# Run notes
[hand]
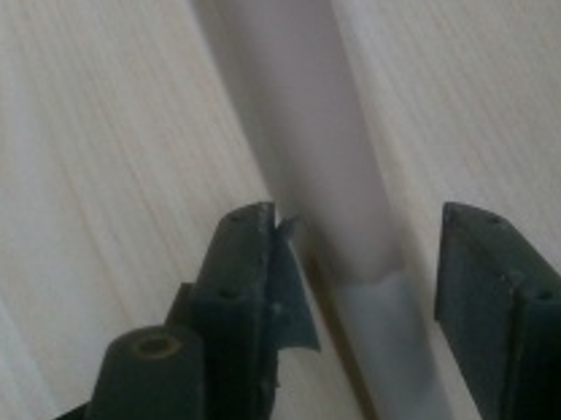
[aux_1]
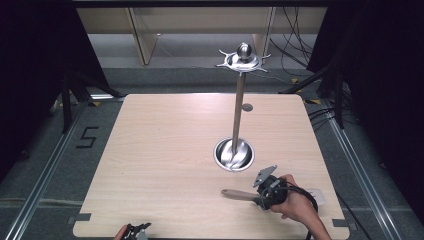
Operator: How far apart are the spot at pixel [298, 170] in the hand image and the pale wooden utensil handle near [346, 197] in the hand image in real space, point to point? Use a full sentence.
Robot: As the crow flies, the spot at pixel [298, 170] in the hand image to the pale wooden utensil handle near [346, 197] in the hand image is 1.2 cm.
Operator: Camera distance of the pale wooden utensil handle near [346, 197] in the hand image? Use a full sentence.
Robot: The depth at the pale wooden utensil handle near [346, 197] in the hand image is 12.1 cm.
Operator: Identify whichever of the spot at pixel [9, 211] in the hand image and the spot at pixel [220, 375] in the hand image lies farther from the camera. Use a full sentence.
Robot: Seen from the camera, of the spot at pixel [9, 211] in the hand image and the spot at pixel [220, 375] in the hand image the further one is the spot at pixel [9, 211] in the hand image.
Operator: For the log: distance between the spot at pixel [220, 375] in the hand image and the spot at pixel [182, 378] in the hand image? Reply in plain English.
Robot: Straight-line distance, the spot at pixel [220, 375] in the hand image to the spot at pixel [182, 378] in the hand image: 0.9 cm.
